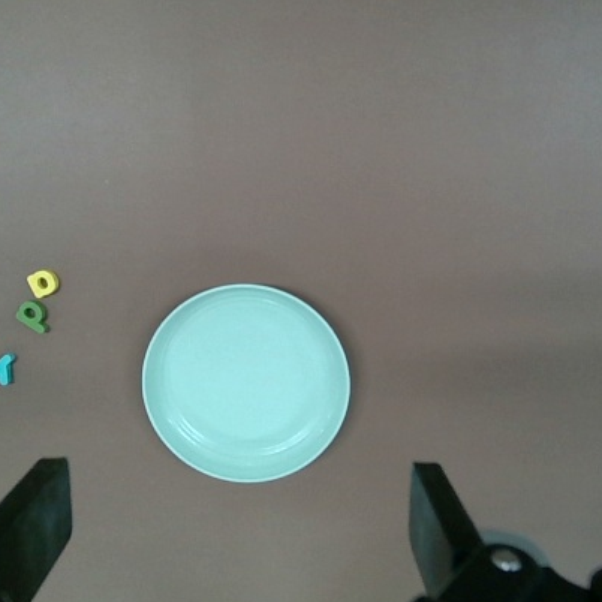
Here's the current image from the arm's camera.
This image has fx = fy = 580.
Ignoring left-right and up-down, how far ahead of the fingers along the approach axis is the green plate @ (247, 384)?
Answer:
That'd be 39.9 centimeters.
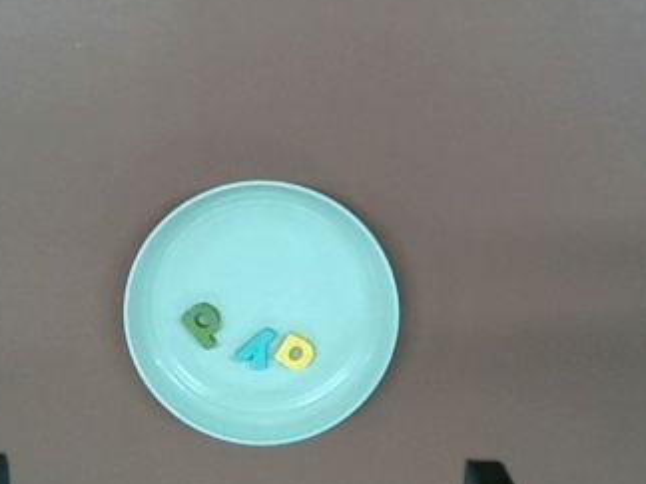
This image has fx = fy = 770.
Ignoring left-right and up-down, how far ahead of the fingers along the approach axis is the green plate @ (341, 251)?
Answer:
That'd be 40.1 centimeters.
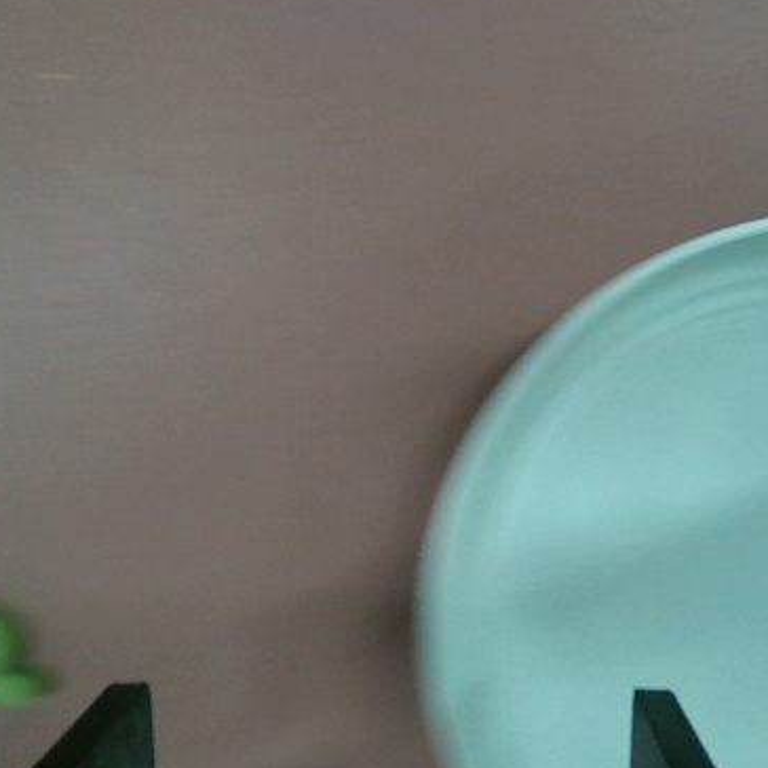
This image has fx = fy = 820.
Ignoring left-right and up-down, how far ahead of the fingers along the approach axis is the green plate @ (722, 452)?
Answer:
That'd be 5.8 centimeters.
